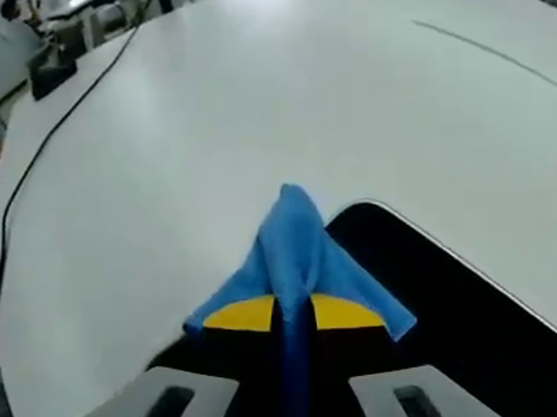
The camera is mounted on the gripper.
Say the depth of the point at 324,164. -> 192 millimetres.
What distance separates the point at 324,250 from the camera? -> 130 millimetres.
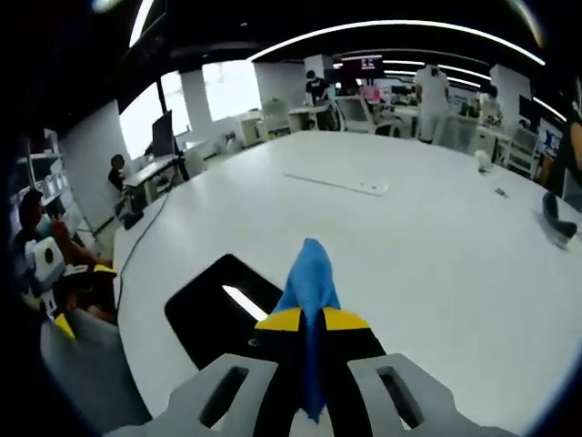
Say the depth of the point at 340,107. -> 1807 millimetres.
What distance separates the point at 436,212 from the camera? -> 330 millimetres.
